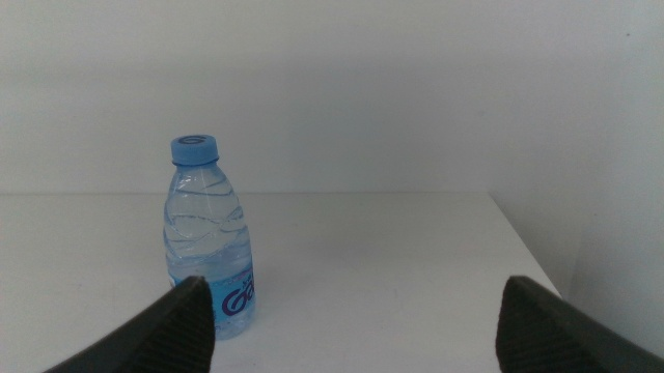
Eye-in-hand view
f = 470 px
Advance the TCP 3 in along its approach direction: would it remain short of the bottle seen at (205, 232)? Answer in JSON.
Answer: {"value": true}
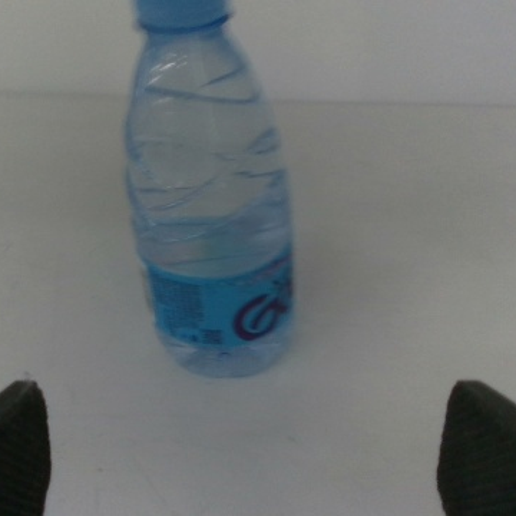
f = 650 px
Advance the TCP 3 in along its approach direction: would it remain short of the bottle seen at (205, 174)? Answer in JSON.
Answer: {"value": true}
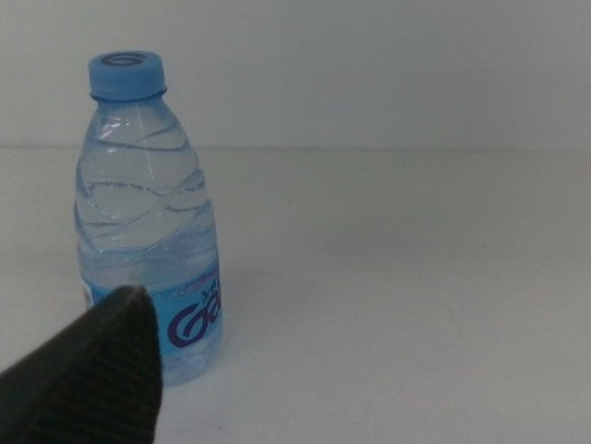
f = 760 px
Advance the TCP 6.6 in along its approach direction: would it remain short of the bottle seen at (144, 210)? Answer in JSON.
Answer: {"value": true}
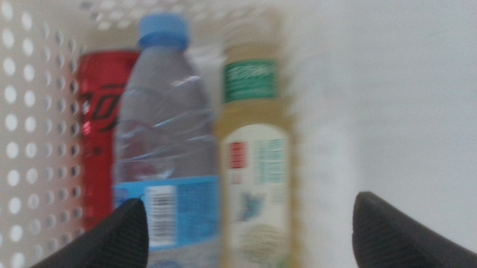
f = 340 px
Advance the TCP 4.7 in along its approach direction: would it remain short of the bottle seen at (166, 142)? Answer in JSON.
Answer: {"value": false}
